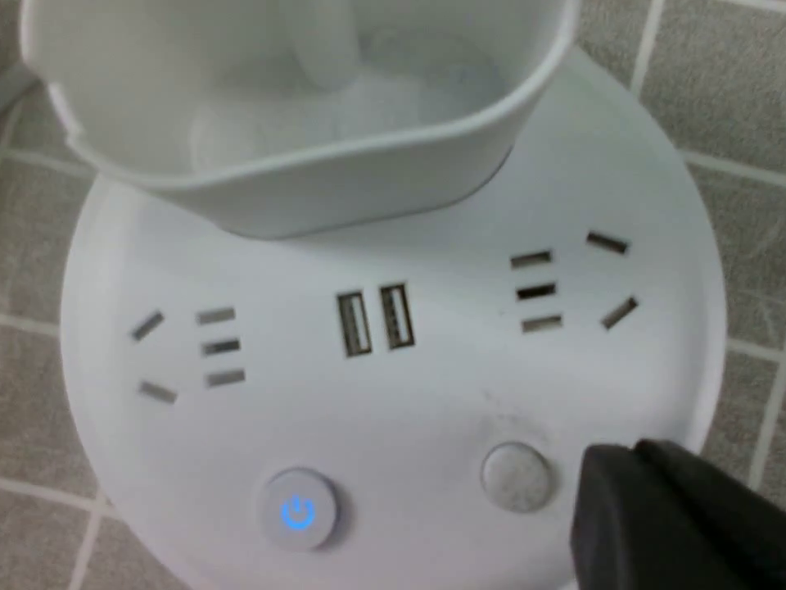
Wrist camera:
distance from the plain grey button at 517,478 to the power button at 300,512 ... 1.7 in
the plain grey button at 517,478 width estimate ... 0.6 in
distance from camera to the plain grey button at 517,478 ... 5.5 in
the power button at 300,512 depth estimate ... 5.6 in
